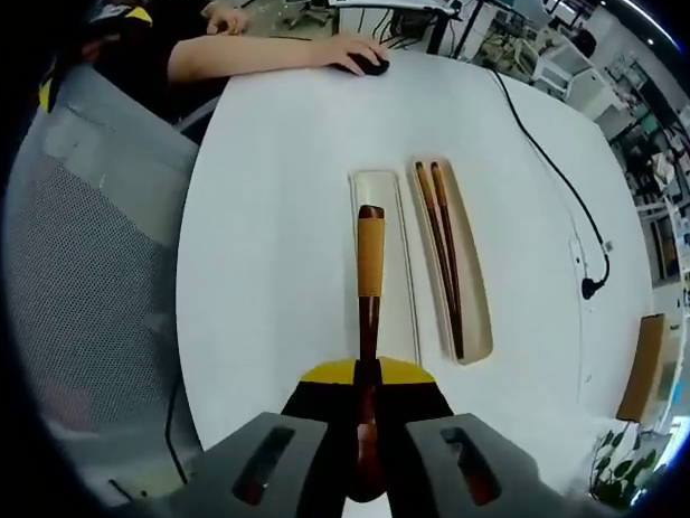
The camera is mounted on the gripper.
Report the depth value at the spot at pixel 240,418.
20.1 centimeters

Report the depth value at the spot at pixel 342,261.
24.3 centimeters

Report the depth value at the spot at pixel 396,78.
31.8 centimeters

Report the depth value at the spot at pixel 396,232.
25.0 centimeters

